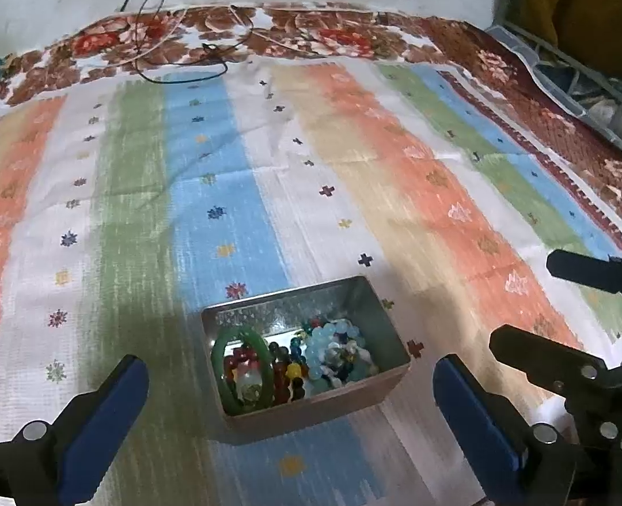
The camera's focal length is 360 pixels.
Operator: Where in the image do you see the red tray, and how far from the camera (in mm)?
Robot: Red tray not found
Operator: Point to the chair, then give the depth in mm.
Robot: Not in frame
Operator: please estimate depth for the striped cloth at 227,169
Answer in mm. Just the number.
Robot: 458
